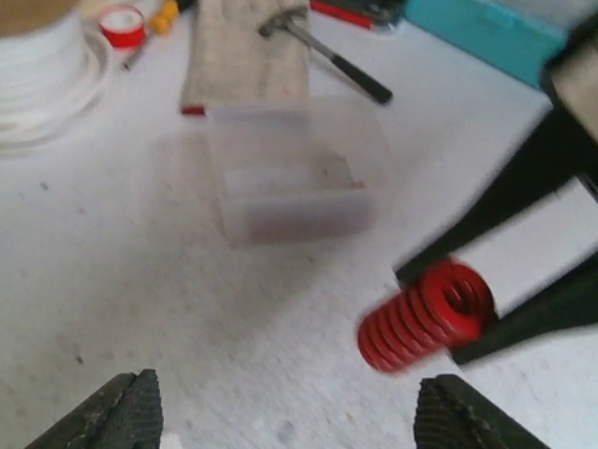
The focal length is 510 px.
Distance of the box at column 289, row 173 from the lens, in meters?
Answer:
0.492 meters
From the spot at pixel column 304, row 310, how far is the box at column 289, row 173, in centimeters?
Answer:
14.6 centimeters
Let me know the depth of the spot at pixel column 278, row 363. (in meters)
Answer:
0.378 meters
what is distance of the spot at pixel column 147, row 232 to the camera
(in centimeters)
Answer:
43.7 centimeters
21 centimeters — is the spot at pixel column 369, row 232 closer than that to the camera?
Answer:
no
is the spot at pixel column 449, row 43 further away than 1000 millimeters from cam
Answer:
no
